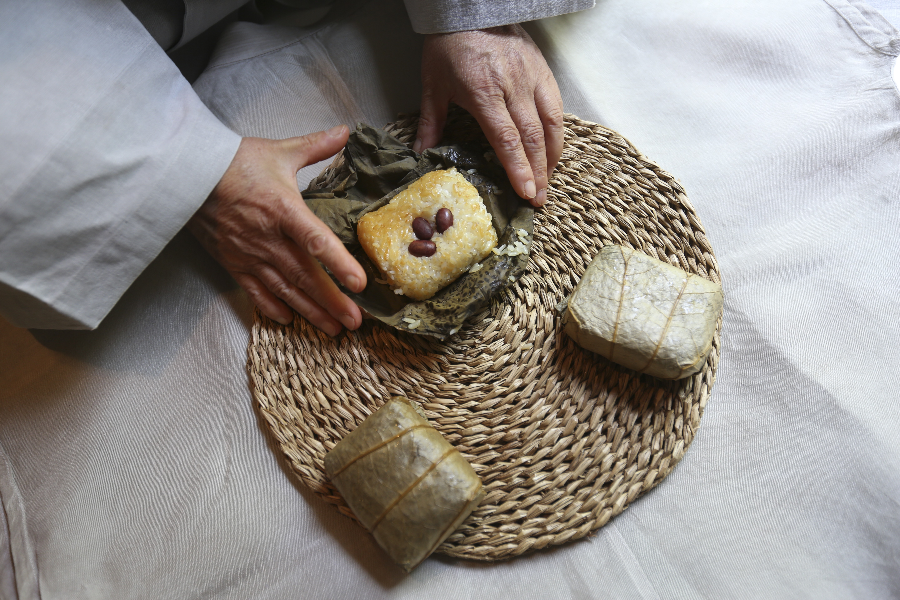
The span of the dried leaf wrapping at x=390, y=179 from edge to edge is 15.8 centimetres.
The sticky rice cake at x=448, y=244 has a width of 8.7 centimetres.
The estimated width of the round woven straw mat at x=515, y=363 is 33.4 centimetres.
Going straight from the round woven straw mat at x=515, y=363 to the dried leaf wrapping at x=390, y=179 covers 16.9 centimetres.
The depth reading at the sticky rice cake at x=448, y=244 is 42.4 centimetres.
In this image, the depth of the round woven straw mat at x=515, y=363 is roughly 44.1 centimetres.
